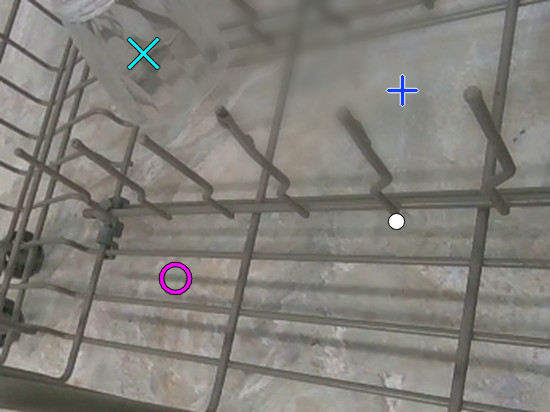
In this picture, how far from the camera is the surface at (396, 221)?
12.3 in.
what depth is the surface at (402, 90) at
The camera is 13.5 in from the surface at (402, 90).
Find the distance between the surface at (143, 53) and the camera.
Looks like 13.0 in.
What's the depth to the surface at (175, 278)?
Approximately 14.7 in.
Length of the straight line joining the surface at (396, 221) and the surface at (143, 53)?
About 6.2 in.
